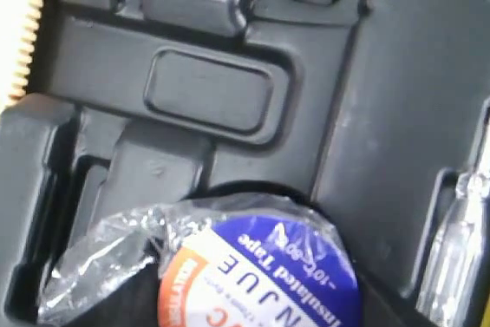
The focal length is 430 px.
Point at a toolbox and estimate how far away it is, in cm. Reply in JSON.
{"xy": [213, 82], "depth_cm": 12.5}
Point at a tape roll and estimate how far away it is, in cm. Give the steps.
Pixel: (260, 317)
Edges: (159, 304), (359, 318)
Size in the image = √((359 - 159)² + (318 - 304)²) = 200 px
True size ≈ 4.4 cm
Distance = focal length × true size / size in the image = 430 × 4.4 / 200 = 9.5 cm
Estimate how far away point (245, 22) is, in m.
0.121
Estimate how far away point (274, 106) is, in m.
0.121
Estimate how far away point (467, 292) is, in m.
0.112
